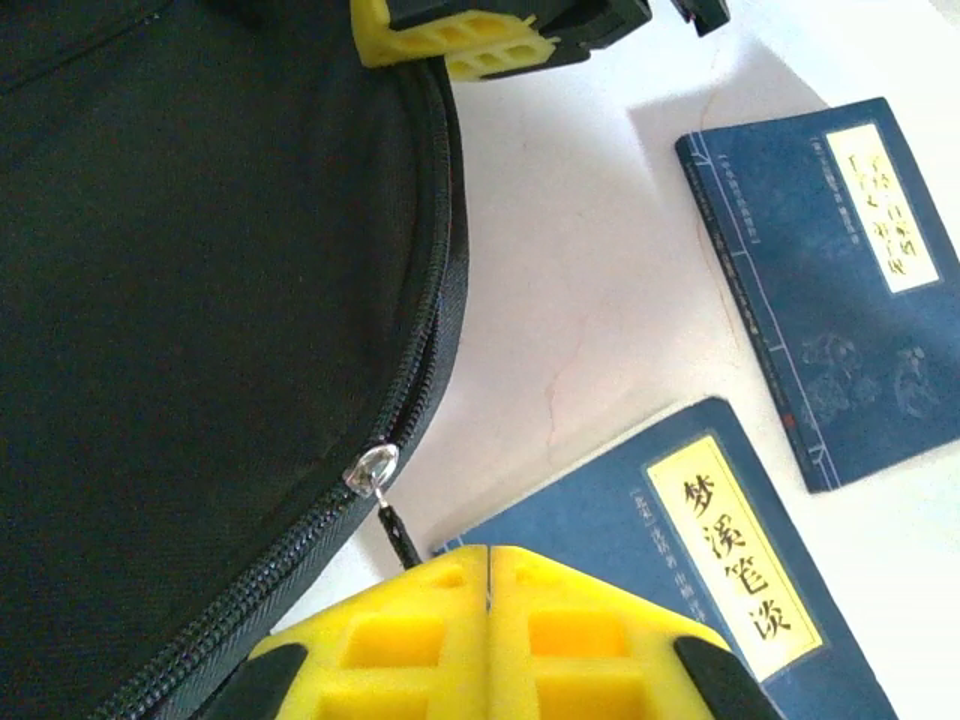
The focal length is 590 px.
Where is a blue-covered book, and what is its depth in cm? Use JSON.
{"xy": [834, 248], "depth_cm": 30.2}
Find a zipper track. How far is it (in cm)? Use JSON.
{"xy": [198, 641], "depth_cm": 11.7}
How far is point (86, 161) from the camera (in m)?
0.200
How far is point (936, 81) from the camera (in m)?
0.378
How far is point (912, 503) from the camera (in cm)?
28.7
